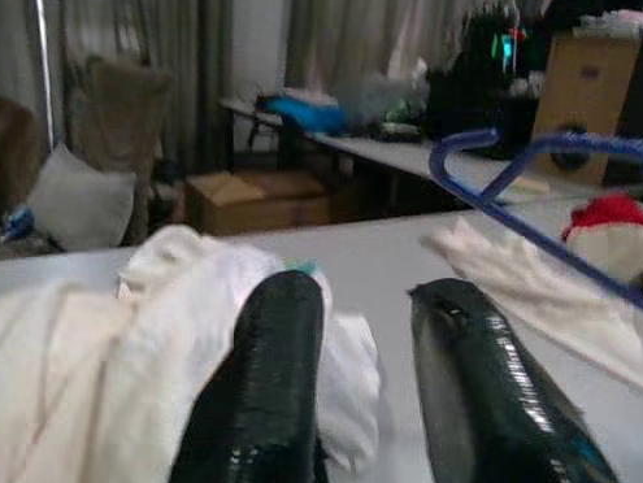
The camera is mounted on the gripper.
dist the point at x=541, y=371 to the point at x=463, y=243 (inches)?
26.6 inches
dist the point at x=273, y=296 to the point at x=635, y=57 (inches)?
50.0 inches
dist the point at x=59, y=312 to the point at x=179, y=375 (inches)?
3.6 inches
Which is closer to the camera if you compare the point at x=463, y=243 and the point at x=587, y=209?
the point at x=463, y=243
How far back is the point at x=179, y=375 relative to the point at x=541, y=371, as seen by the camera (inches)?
6.4 inches
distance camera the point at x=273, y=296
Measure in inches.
3.4 inches
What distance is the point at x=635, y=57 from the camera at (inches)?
43.4 inches
